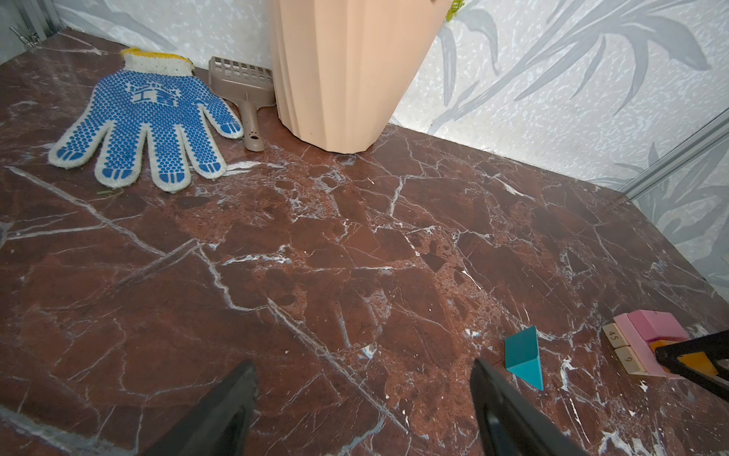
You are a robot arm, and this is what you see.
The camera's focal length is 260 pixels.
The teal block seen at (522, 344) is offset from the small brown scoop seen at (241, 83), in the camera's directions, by 31.1 centimetres right, 28.1 centimetres down and 9.7 centimetres back.
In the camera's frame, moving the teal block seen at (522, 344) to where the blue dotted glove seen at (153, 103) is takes 38.5 centimetres left, 23.2 centimetres up and 4.5 centimetres forward.
